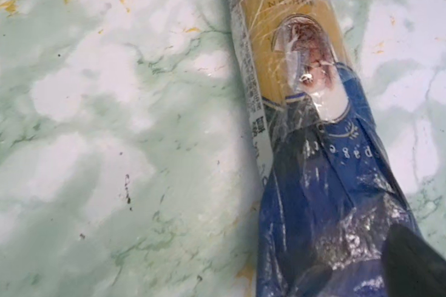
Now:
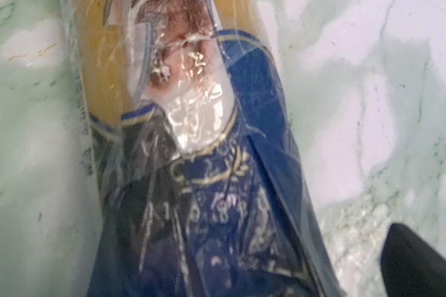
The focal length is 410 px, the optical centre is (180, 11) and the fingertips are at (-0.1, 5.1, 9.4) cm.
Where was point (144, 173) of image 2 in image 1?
[301, 126]
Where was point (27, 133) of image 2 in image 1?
[209, 113]
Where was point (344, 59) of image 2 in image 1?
[402, 106]
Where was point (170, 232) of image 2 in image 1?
[319, 156]
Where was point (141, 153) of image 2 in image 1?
[299, 116]
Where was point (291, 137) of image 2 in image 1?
[377, 133]
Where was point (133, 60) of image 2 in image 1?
[291, 69]
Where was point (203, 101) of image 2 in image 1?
[331, 96]
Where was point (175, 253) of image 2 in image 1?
[322, 166]
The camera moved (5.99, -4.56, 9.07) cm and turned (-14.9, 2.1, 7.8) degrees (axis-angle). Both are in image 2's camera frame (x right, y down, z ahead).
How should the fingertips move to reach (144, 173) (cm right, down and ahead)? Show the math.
In image 1: (301, 126)
Lens distortion: small
Corrected for the turn = (301, 126) rotated by (14.9, -2.1, -7.8) degrees = (288, 1)
Shift in y = 1 − 173 = -172 px
Pixels from centre = 1 − 11 = -10 px
Depth = (focal length × move down − pixels from centre × move ahead) / shift = (410 × (-4.56) − (-10) × 9.07) / (-172) = (-1869.6 − (-90.7)) / (-172) = -1778.9 / (-172) = 10.3 cm
Right of the camera ≈ -0.9 cm
Down from the camera ≈ 3.8 cm
Offset = (right, down, depth) − fingertips = (-0.9, 3.8, 10.3) − (-0.1, 5.1, 9.4) = (-0.8, -1.3, 0.9) cm
Would the fingertips close on that exact spot? maybe
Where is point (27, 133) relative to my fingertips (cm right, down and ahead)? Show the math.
In image 1: (209, 113)
Lens distortion: small
Corrected for the turn = (209, 113) rotated by (14.9, -2.1, -7.8) degrees = (199, 1)
Shift in x = 199 − 27 = 172 px
Pixels from centre = 199 − 180 = 19 px
Depth = (focal length × move right − pixels from centre × move ahead) / shift = (410 × 5.99 − 19 × 9.07) / 172 = (2455.9 − 172.33) / 172 = 2283.57 / 172 = 13.3 cm
Right of the camera ≈ -5.0 cm
Down from the camera ≈ 3.7 cm
Offset = (right, down, depth) − fingertips = (-5.0, 3.7, 13.3) − (-0.1, 5.1, 9.4) = (-4.9, -1.4, 3.9) cm
Would the fingertips close on that exact spot? no
